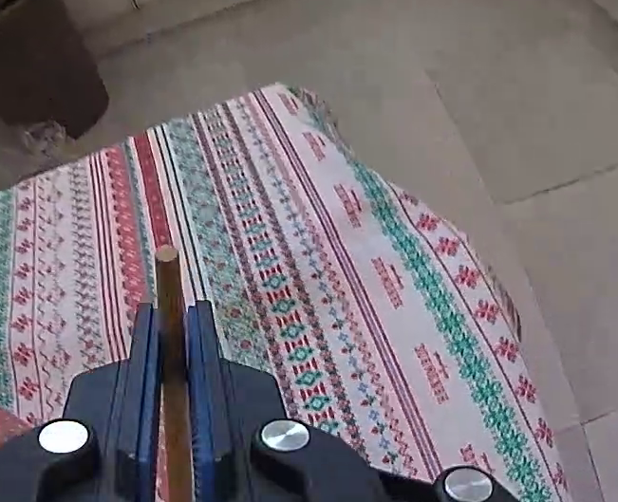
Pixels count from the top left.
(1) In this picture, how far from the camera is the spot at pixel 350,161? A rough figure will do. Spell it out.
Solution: Forty-five centimetres.
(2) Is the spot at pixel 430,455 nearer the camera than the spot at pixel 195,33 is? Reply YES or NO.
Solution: YES.
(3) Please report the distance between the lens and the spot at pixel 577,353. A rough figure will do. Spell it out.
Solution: Fifty-eight centimetres.
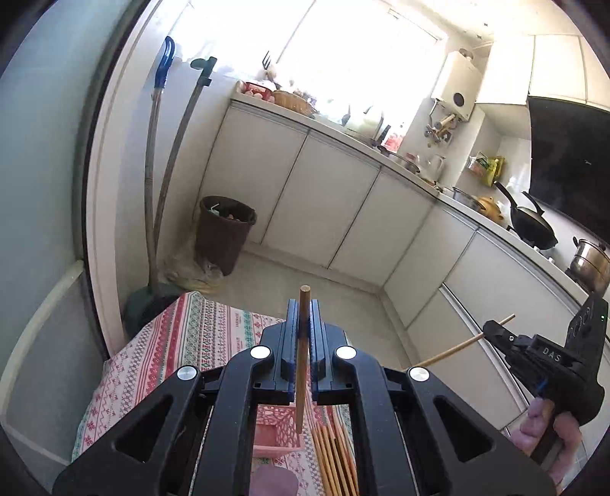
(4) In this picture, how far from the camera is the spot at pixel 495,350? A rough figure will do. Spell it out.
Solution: Fifty-eight centimetres.
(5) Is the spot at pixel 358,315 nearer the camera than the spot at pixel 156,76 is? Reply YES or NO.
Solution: NO.
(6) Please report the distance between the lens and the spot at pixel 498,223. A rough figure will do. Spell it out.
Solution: One hundred eight centimetres.
